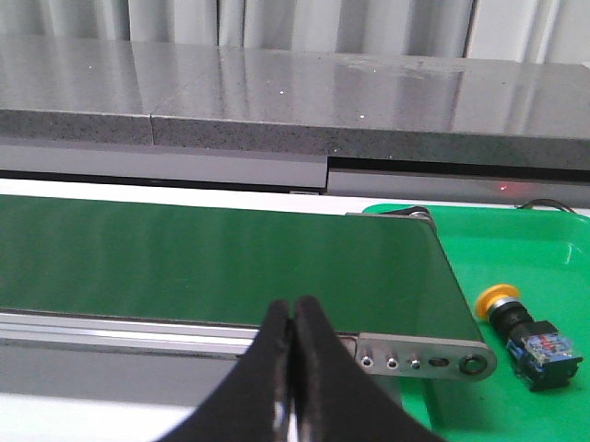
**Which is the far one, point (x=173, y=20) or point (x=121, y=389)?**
Point (x=173, y=20) is the more distant one.

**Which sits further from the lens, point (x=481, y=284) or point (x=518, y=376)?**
Point (x=481, y=284) is the more distant one.

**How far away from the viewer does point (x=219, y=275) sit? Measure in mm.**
Estimated at 316 mm.

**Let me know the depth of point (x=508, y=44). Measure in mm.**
It's 1097 mm away.

